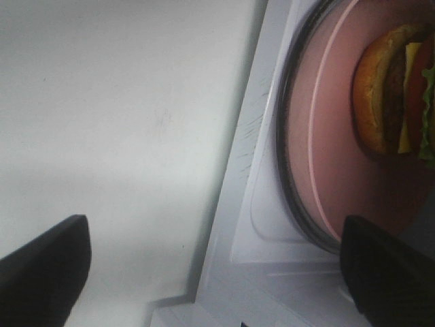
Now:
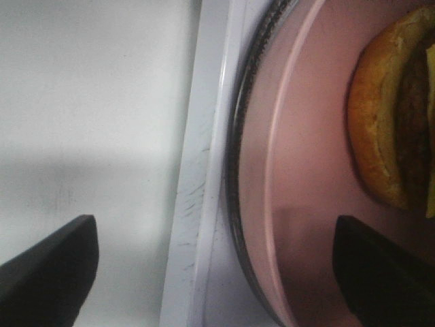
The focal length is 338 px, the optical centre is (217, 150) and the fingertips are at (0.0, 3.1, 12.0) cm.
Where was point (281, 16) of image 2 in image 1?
[320, 17]
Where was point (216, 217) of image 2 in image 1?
[266, 139]
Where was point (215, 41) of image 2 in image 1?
[277, 28]
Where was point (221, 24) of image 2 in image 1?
[283, 19]
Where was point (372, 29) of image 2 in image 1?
[373, 34]
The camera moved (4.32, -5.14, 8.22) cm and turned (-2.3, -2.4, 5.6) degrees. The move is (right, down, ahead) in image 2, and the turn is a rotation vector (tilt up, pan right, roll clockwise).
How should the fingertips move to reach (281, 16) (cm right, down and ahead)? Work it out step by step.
Match in image 1: (320, 17)
Lens distortion: small
Corrected for the turn = (320, 17) rotated by (2.3, 2.4, -5.6) degrees = (323, -11)
Disparity in x = 323 - 281 = 42 px
Pixels from centre = 323 - 217 = 106 px
Depth = (focal length * move right - pixels from centre * move ahead) / disparity = (338 * 4.32 - 106 * 8.22) / 42 = (1460.16 - 871.32) / 42 = 588.84 / 42 = 14.0 cm
Right of the camera = (x - centre x) * depth / focal length = (281 - 217) * 14.0 / 338 = 2.7 cm
Down from the camera = (y - centre y) * depth / focal length = (16 - 150) * 14.0 / 338 = -5.6 cm
From the fingertips = (right, down, depth) - fingertips = (2.7, -5.6, 14.0) - (0.0, 3.1, 12.0) = (2.7, -8.7, 2.0) cm
Would the fingertips close on that exact spot? no
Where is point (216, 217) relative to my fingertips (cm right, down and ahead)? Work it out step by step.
Match in image 1: (266, 139)
Lens distortion: small
Corrected for the turn = (266, 139) rotated by (2.3, 2.4, -5.6) degrees = (279, 120)
Disparity in y = 120 - 217 = -97 px
Pixels from centre = 120 - 150 = -30 px
Depth = (focal length * move down - pixels from centre * move ahead) / disparity = (338 * (-5.14) - (-30) * 8.22) / (-97) = (-1737.32 - (-246.6)) / (-97) = -1490.72 / (-97) = 15.4 cm
Right of the camera = (x - centre x) * depth / focal length = (216 - 217) * 15.4 / 338 = 0.0 cm
Down from the camera = (y - centre y) * depth / focal length = (217 - 150) * 15.4 / 338 = 3.1 cm
From the fingertips = (right, down, depth) - fingertips = (0.0, 3.1, 15.4) - (0.0, 3.1, 12.0) = (0.0, 0.0, 3.4) cm
Would the fingertips close on that exact spot? no
